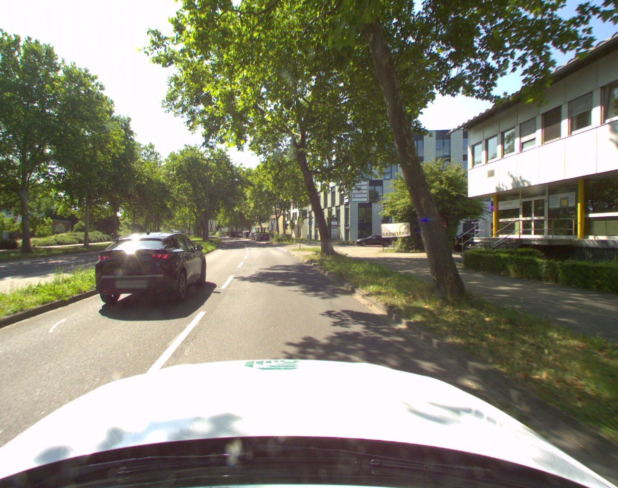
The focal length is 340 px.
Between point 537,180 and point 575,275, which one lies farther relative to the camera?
point 537,180

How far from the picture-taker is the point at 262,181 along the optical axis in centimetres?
5105

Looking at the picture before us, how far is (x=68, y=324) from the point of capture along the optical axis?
5.64m

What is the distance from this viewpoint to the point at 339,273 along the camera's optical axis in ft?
38.1

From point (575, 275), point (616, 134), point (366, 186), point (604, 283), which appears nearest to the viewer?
point (604, 283)

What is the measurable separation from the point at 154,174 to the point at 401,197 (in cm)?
3517

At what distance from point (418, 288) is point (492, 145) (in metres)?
17.6

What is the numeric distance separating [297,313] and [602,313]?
5.75 metres

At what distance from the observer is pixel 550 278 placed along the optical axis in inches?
450

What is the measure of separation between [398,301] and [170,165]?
46702 millimetres

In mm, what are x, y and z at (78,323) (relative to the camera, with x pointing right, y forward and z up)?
(-4248, 5710, -1453)

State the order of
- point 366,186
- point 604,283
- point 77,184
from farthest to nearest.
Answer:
1. point 366,186
2. point 77,184
3. point 604,283

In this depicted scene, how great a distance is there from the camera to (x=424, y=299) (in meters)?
7.03

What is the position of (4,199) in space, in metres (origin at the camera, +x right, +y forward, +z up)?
(-31.78, 30.97, 4.54)

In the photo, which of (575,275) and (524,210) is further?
(524,210)

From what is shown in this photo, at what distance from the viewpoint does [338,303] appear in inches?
299

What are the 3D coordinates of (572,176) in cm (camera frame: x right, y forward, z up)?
(1150, 1645, 298)

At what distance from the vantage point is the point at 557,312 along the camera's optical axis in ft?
23.3

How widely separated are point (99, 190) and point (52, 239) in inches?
544

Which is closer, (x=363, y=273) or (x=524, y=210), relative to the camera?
(x=363, y=273)

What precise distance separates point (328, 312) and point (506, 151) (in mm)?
23057

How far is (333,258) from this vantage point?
60.8ft

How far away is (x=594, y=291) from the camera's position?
9492 mm
